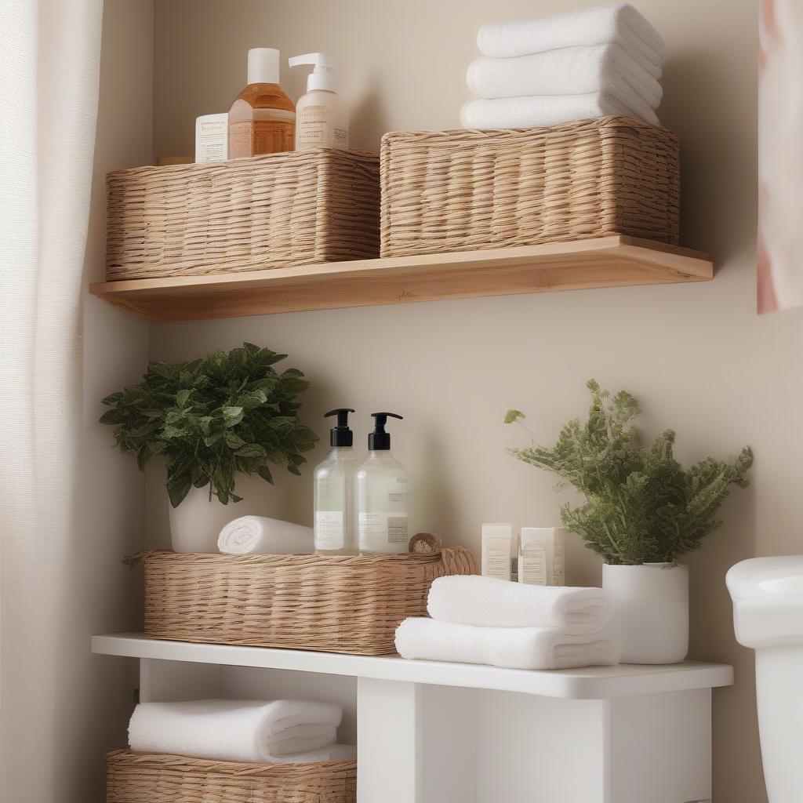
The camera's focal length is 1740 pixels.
Question: how long is the wicker basket located at (292, 597)
Give it in centimeters.
Answer: 42 cm.

Question: open gripper how much for the glass soap dispenser located at (336, 492), in centimeters?
Answer: 5 cm.

Question: Teleop here, how wide is the white ceramic plant pot located at (650, 610) so I can set the jaws, in centimeters?
Answer: 12 cm.

Question: What's your best estimate of how long the glass soap dispenser located at (336, 492) is, in centimeters?
Answer: 19 cm.

Question: Length of the straight line joining the folded white towel located at (505, 645) and the white ceramic plant pot located at (650, 610), in centimeters?
Answer: 19 cm.

Question: Distance from the glass soap dispenser located at (336, 492) to the wicker basket located at (292, 597), in centimeters?
Answer: 14 cm.

Question: How far away does the folded white towel located at (505, 645) sit from the point where this was shot, in centimeters?
Answer: 197 cm.

